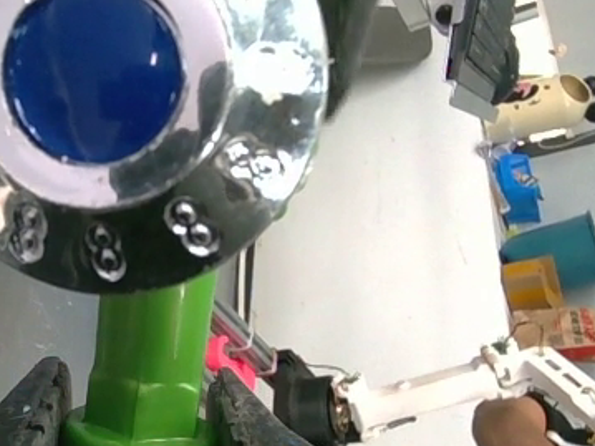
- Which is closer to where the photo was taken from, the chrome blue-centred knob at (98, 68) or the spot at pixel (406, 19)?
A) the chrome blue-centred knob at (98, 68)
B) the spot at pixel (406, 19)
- A)
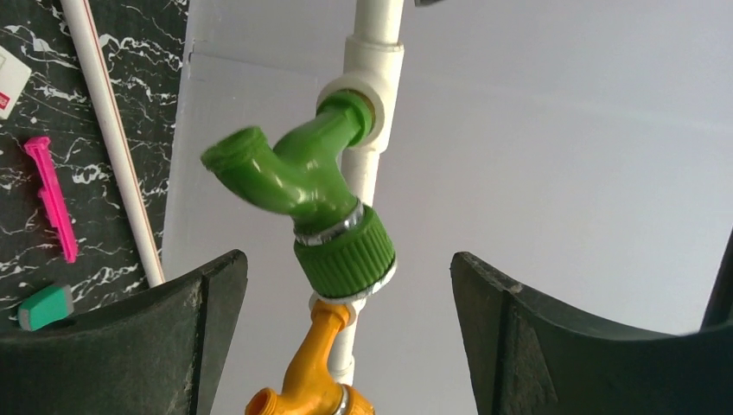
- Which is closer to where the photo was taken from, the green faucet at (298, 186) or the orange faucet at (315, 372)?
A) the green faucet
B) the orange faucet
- A)
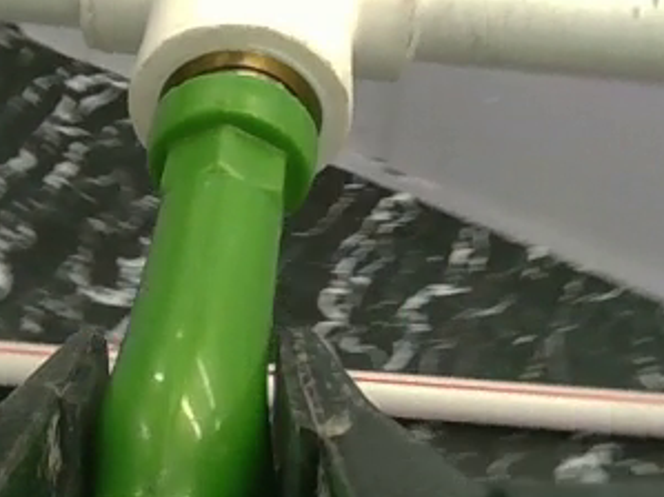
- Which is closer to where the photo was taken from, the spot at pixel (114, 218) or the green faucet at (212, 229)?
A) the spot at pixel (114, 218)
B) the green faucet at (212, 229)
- B)
